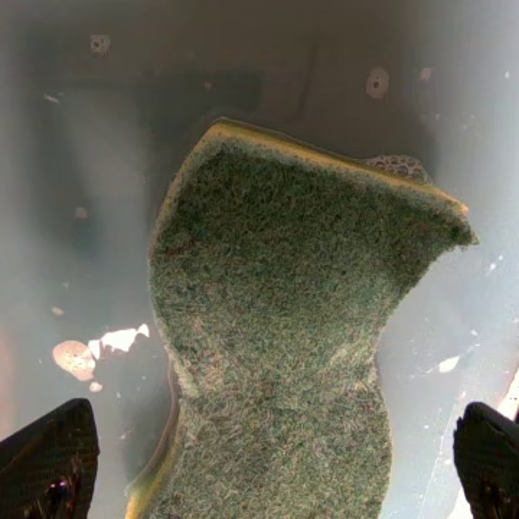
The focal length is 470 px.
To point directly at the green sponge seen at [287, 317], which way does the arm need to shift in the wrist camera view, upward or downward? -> Up.
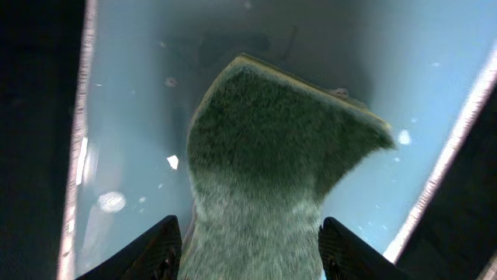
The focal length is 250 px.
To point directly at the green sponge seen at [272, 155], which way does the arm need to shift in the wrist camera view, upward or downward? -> Up.
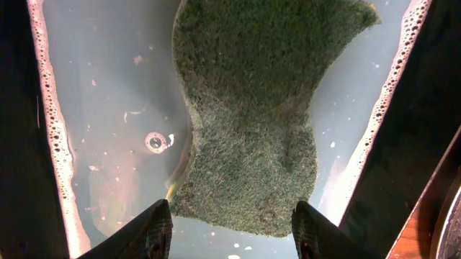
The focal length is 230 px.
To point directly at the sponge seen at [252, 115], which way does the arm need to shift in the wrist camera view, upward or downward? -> Up.
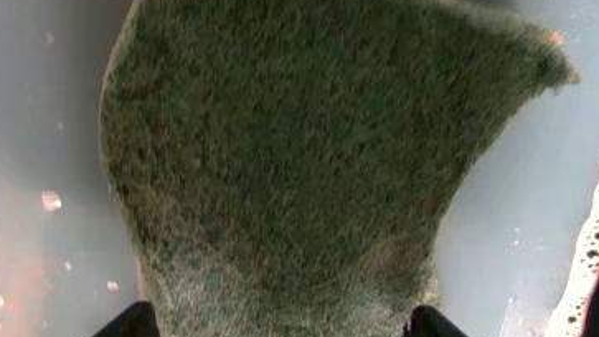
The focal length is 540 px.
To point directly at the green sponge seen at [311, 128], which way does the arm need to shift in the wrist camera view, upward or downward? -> Up.
